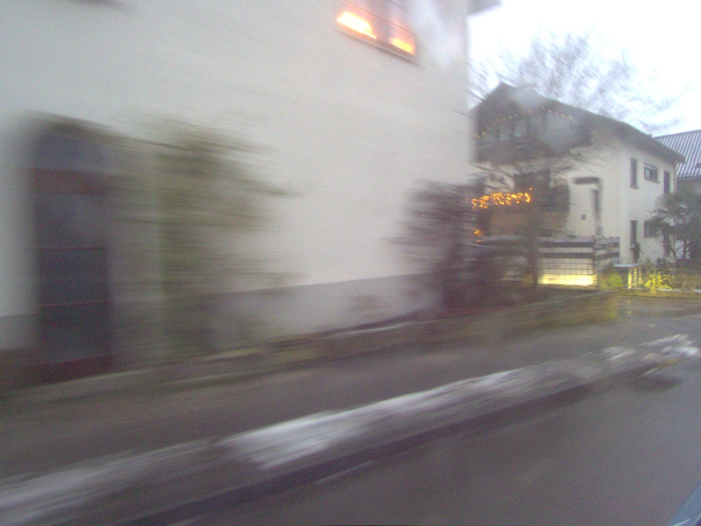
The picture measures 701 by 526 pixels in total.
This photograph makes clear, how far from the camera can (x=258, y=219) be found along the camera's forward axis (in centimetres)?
556

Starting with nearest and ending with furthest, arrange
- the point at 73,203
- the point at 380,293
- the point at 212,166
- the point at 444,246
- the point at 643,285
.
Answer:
the point at 73,203 → the point at 212,166 → the point at 380,293 → the point at 444,246 → the point at 643,285

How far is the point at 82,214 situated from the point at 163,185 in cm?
92

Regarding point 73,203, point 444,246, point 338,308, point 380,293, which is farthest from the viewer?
point 444,246

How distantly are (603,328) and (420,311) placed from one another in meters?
3.74

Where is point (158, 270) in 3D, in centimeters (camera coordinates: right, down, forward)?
(-209, 7, 487)

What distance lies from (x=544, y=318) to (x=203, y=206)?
6676 mm

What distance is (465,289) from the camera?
8141 millimetres

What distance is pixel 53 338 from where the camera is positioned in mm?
4477

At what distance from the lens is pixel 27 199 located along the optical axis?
4370 millimetres

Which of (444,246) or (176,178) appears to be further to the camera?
(444,246)

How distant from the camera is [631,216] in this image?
19.1 metres

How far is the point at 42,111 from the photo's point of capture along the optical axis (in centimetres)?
428

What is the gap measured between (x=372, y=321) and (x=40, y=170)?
4.62 m

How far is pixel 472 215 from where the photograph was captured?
9.00m

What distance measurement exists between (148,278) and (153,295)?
0.20m

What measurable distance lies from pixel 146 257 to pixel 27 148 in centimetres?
144

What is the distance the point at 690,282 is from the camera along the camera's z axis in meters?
17.6

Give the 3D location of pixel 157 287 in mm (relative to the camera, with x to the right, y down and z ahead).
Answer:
(-2117, 257, 4909)

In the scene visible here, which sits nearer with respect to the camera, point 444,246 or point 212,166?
point 212,166

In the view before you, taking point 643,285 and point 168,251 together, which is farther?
point 643,285

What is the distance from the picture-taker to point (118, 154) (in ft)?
15.8

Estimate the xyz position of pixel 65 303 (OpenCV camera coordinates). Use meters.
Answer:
(-2.86, 0.40, 4.55)
